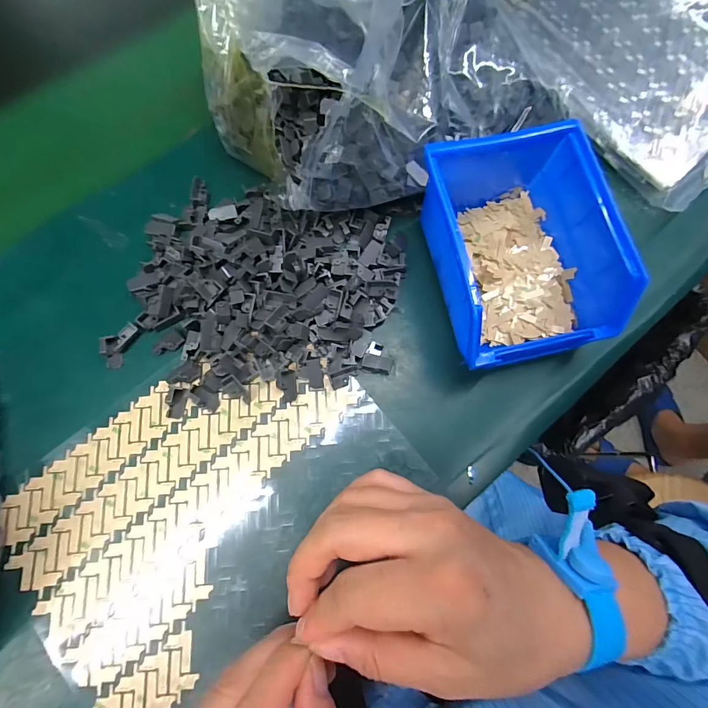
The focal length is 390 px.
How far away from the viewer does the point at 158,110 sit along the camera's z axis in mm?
341

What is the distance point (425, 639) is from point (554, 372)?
20.9cm

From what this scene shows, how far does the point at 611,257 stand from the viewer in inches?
9.77

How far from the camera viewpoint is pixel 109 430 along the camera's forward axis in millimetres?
268

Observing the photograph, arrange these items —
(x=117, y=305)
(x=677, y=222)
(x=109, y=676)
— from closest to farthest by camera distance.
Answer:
(x=109, y=676)
(x=117, y=305)
(x=677, y=222)

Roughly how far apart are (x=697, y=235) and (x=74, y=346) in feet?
1.61

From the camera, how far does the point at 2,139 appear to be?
0.34 m

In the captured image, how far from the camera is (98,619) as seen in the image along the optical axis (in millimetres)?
243

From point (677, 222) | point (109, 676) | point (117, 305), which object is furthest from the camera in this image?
point (677, 222)

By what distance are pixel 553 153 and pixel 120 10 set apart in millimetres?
427

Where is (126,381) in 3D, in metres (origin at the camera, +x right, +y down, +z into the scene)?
(-0.159, 0.019, 0.276)

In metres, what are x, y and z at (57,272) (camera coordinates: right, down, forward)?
(-0.221, -0.061, 0.294)

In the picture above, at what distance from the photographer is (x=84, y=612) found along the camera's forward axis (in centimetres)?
24.4

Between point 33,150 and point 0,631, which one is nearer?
point 0,631

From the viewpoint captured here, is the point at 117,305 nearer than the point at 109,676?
No

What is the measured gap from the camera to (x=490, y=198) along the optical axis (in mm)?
314

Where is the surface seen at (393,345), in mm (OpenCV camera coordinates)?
(29, -7, 290)

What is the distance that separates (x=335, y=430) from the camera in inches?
10.86

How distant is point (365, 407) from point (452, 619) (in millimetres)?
156

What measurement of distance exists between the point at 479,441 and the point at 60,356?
303 mm

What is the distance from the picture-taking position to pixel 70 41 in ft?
1.23

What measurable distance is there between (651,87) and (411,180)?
0.24 m

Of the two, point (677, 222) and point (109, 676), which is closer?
point (109, 676)
